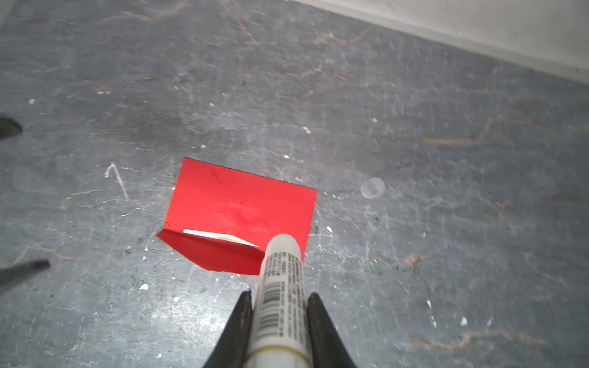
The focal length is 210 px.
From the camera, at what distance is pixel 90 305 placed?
30.7cm

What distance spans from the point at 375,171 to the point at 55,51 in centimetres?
61.3

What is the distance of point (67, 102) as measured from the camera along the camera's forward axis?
36.8cm

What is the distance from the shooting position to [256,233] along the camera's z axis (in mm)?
310

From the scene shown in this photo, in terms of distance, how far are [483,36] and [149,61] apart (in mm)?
575

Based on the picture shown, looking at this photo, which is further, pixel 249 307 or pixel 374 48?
pixel 374 48

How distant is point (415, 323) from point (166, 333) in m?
0.348

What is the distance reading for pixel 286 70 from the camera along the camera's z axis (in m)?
0.352

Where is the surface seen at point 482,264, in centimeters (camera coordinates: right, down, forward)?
(28.0, 10.4, 28.7)

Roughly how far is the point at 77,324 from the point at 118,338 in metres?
0.069

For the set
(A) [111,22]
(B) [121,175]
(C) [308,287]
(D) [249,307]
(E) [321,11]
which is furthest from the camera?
(A) [111,22]

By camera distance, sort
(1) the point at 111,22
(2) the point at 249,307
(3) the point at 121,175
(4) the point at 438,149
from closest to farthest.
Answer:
1. (2) the point at 249,307
2. (4) the point at 438,149
3. (3) the point at 121,175
4. (1) the point at 111,22

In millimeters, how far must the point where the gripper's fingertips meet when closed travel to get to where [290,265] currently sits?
19

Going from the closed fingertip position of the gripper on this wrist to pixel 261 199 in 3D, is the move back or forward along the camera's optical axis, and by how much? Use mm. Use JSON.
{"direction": "forward", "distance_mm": 224}

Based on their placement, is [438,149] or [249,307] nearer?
[249,307]

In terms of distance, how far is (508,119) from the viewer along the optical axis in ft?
1.043

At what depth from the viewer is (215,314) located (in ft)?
0.968

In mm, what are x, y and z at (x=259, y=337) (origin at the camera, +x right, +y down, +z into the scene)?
(-7, 47, 68)

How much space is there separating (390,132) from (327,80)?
5.12 inches

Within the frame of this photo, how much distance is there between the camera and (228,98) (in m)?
0.350

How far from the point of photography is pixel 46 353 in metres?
0.300

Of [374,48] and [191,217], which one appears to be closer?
[191,217]

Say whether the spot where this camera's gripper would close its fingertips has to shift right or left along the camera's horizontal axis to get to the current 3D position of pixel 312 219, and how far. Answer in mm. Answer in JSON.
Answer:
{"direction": "right", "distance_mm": 47}

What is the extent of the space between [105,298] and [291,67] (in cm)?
44.8

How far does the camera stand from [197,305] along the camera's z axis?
29.9cm

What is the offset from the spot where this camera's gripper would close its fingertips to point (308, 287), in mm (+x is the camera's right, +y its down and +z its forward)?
(39, 88, 200)

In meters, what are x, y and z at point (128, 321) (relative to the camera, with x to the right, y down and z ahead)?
(-0.223, 0.188, 0.300)
